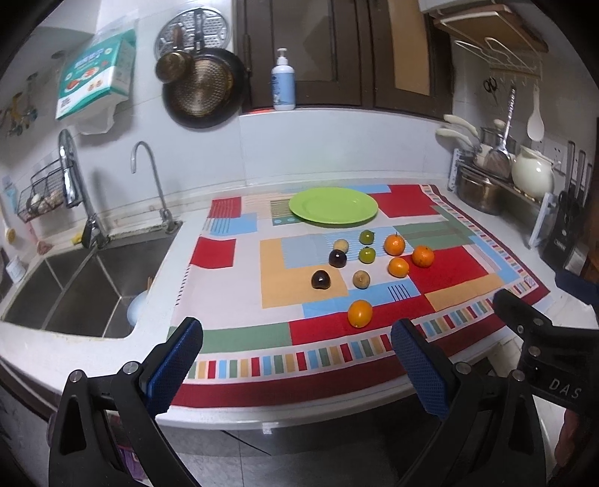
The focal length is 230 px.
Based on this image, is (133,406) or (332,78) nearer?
(133,406)

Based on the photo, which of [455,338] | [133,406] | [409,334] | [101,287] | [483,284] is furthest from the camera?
[101,287]

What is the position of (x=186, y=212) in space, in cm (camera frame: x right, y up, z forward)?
(-32.4, 12.2, 61.2)

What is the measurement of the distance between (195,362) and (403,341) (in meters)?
0.25

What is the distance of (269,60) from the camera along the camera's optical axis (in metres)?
0.47

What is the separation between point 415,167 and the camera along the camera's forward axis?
2.163ft

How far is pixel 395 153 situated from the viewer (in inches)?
24.59

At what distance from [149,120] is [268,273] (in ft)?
1.77

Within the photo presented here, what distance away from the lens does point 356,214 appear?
1.717 feet

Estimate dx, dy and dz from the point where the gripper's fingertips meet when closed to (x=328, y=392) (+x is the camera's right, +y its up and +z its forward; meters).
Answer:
(0.033, -0.112, 0.080)

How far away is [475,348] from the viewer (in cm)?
22.1

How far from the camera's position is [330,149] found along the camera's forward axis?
0.60m

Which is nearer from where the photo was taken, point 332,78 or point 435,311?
point 435,311

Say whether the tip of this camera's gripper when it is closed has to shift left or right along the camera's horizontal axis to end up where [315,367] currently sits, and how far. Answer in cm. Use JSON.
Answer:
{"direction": "right", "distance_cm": 2.1}

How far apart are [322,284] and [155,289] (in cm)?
28.8

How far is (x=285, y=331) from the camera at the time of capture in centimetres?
28.0

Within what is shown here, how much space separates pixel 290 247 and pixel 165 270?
25.0 centimetres

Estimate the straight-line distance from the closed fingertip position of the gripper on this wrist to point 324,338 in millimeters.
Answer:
158

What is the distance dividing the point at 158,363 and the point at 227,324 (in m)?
0.23

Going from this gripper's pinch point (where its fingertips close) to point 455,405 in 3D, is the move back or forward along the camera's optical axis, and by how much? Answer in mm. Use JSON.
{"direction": "back", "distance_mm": 85}

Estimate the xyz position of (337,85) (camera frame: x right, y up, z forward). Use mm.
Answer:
(120, 502, 541)

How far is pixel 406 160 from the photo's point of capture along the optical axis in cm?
64.3

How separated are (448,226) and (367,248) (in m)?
0.28

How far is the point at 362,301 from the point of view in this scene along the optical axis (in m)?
0.28

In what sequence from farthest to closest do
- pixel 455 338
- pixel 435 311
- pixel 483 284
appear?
pixel 483 284
pixel 435 311
pixel 455 338

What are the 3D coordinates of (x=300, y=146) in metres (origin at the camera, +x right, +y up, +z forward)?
(0.009, 0.296, 0.583)

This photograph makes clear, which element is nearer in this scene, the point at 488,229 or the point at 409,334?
the point at 409,334
